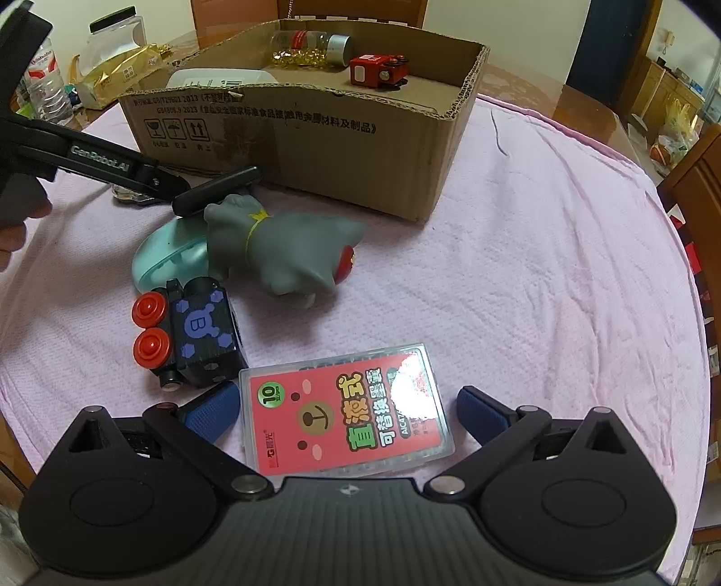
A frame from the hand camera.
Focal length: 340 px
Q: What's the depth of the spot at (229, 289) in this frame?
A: 17.5 cm.
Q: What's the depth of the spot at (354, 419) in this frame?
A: 13.4 cm.
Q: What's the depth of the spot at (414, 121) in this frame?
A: 13.7 cm.
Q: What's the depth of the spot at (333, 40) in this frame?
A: 27.4 cm.
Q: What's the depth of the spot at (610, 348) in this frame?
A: 15.5 cm.
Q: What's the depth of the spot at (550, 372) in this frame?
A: 15.1 cm.
